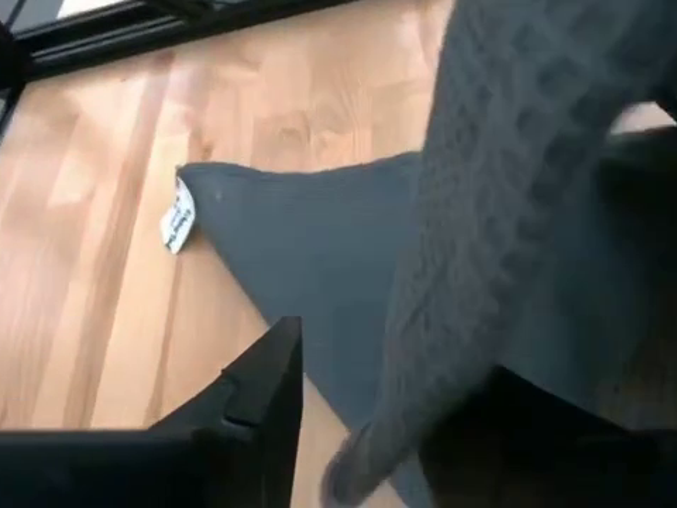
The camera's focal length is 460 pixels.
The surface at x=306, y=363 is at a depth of 26.0 cm.
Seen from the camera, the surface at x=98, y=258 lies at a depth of 33.4 cm.
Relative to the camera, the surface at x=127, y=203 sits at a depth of 35.6 cm.
